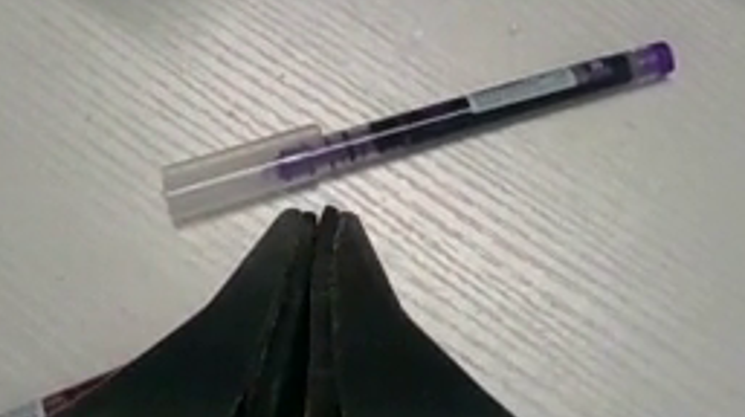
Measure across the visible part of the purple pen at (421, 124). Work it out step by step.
Actual span ≈ 14.1 cm
Opposite edges: (167, 199), (674, 51)
Span in pixels = sqrt((674 - 167)^2 + (199 - 51)^2) = 528 px
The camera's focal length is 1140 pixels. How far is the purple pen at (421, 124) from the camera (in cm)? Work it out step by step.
Depth = focal length * actual span / span in pixels = 1140 * 14.1 / 528 = 30.4 cm
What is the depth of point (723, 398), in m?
0.289
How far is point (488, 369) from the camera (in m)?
0.289
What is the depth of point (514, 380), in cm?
28.8
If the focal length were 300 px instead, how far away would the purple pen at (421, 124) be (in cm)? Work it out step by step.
Depth = focal length * actual span / span in pixels = 300 * 14.1 / 528 = 8.0 cm
